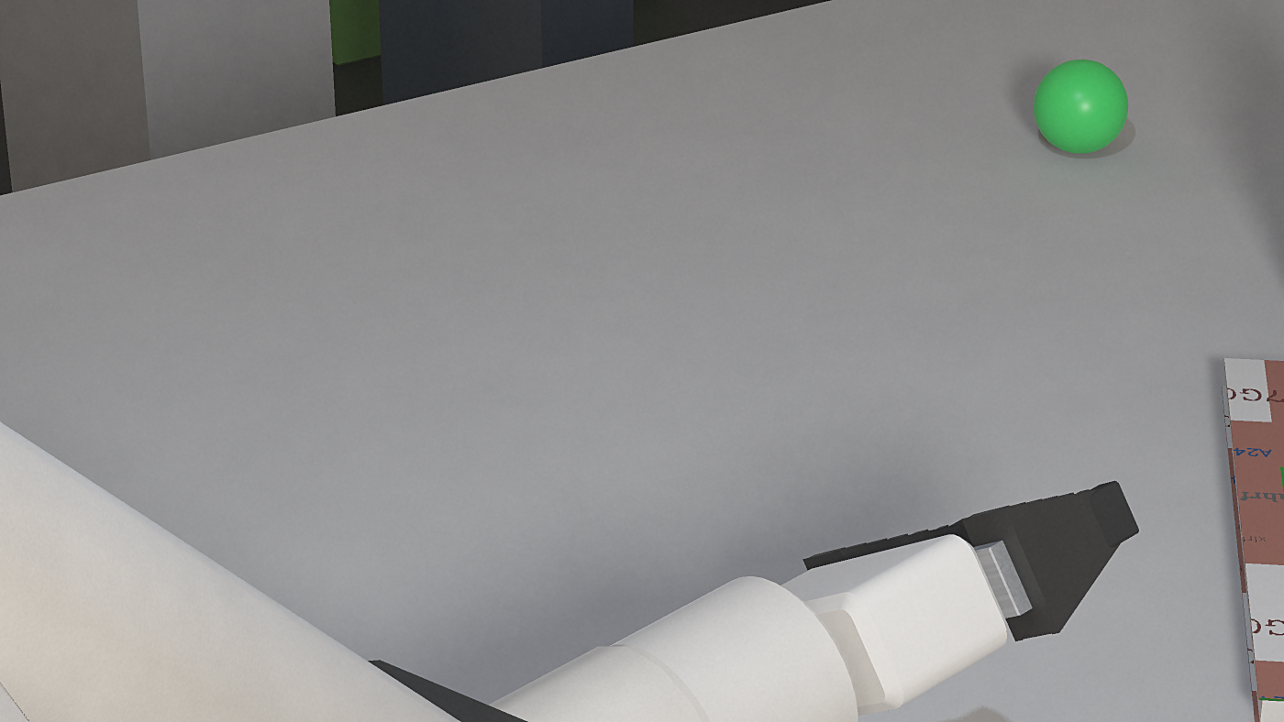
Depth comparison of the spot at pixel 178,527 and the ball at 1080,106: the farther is the ball at 1080,106.
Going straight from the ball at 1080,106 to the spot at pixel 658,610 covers 42 cm.
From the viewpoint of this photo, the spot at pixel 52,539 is 58 cm away.
